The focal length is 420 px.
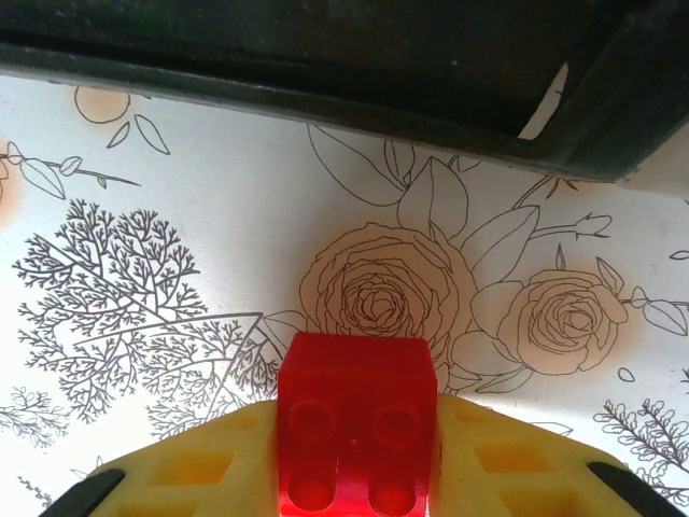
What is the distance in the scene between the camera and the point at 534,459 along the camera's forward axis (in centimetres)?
7.1

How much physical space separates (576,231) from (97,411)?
0.126 m

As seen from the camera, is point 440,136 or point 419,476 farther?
point 419,476

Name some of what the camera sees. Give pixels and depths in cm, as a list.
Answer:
- black container (323, 65): 5.2 cm
- red lego (355, 415): 8.3 cm

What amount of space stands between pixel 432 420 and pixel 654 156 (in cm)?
7.1

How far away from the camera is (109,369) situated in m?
0.107

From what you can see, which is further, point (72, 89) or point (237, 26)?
point (72, 89)

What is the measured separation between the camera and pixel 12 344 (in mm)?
107

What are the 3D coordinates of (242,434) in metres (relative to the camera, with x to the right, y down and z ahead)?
(-0.019, 0.031, 0.074)

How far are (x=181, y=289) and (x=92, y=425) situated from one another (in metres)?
0.048

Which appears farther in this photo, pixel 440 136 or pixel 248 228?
pixel 248 228

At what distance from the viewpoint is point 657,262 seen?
0.091m

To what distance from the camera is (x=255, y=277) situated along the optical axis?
3.87 inches

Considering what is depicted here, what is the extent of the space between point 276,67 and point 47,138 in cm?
7.1

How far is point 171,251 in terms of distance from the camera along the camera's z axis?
98 mm

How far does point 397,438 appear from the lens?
81mm

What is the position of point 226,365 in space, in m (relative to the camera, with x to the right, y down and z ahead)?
(-0.030, 0.027, 0.104)

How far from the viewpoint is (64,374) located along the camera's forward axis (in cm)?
10.8
